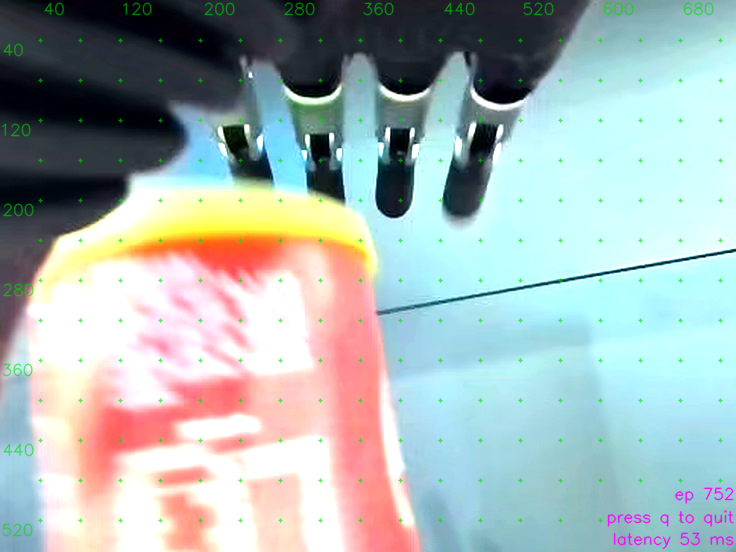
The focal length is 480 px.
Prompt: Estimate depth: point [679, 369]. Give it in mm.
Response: 274 mm.

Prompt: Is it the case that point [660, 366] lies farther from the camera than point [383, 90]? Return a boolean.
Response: True

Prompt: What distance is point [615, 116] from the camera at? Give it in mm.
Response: 314 mm.

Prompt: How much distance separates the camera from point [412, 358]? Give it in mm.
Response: 291 mm.

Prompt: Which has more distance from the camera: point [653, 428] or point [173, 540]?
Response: Point [653, 428].

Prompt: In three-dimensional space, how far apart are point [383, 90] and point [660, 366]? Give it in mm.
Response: 248 mm.

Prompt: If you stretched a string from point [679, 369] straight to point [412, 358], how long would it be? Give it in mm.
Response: 149 mm.

